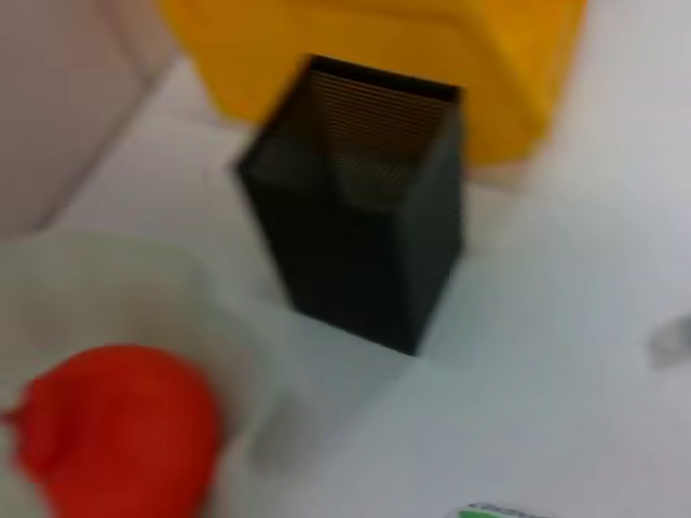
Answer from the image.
distance camera to the surface at 245,247 - 0.343 metres.
Distance (the surface at 271,482, the surface at 153,460) - 0.052 metres.
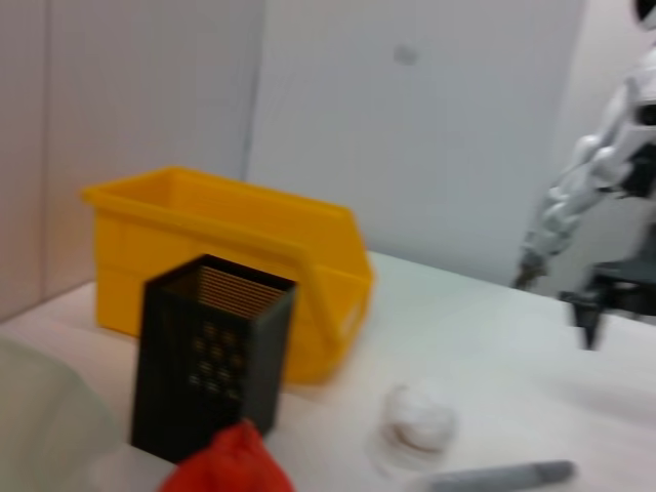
distance camera to the surface at 412,450 - 0.435 metres.
Distance (the surface at 162,454, the surface at 563,376) - 0.381 metres.
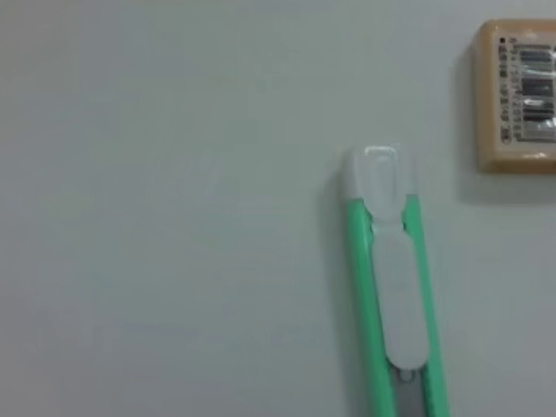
distance camera to the surface at 540,366 - 0.214 metres.
Distance (the surface at 540,366, the surface at 445,137) - 0.054 metres.
